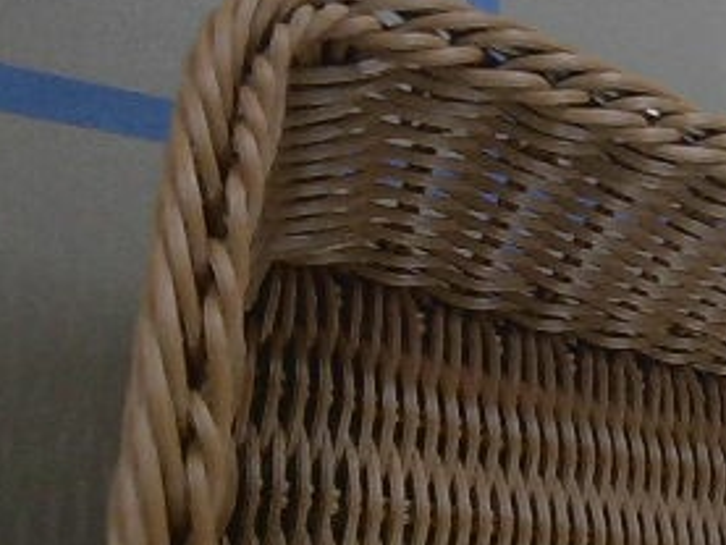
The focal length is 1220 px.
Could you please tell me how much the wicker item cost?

I'm sorry, but its price can't be told from the photo.

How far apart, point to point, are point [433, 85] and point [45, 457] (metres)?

The actual distance between point [433, 85] and point [45, 457] is close to 0.10 m.

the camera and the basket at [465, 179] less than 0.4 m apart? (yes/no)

yes

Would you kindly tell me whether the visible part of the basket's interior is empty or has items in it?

The visible part is empty.

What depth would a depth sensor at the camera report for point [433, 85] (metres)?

Point [433, 85] is at a depth of 0.23 m.

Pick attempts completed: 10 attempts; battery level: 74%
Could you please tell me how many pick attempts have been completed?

10 pick attempts have been completed.

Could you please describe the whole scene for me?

A brown woven wicker basket fills most of the view, with a thick braided rim along its edges. It is on or in front of a plain greyish surface, and a strip of blue runs across that surface at the left. Some blue also shows through the gaps in the weave.

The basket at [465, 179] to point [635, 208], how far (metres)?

The segment joining the basket at [465, 179] and point [635, 208] has a length of 0.04 m.

